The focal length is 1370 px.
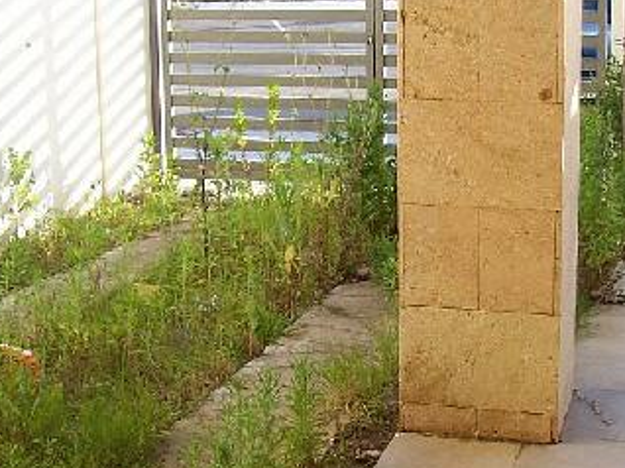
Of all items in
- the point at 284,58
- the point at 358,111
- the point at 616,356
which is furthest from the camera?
the point at 284,58

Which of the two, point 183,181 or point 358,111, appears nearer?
point 358,111

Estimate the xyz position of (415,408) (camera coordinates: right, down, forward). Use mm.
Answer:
(389, 655, 5172)

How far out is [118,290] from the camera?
658 cm

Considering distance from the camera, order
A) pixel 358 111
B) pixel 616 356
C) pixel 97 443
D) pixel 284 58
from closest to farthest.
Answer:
pixel 97 443 → pixel 616 356 → pixel 358 111 → pixel 284 58

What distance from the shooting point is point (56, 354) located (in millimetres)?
5980

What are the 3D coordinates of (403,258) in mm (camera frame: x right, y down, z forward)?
(341, 92, 5110)

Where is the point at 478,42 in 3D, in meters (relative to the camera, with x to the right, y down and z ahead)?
(0.59, -0.68, 4.83)

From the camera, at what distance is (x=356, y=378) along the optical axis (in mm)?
5485

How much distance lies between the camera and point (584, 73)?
9085mm

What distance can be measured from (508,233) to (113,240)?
13.1 feet

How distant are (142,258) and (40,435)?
3.10 metres

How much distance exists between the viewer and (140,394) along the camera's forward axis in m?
5.34

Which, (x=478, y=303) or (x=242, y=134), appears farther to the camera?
(x=242, y=134)

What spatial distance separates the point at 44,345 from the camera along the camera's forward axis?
5978 millimetres

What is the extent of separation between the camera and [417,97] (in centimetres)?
495

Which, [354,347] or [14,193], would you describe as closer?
[354,347]

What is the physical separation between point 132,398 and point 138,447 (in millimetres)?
508

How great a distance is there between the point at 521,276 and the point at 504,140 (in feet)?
1.64

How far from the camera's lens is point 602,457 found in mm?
4909

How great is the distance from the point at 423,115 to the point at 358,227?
9.18 feet

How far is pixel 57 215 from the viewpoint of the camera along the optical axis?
8.50 m

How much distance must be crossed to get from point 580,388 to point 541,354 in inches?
29.6
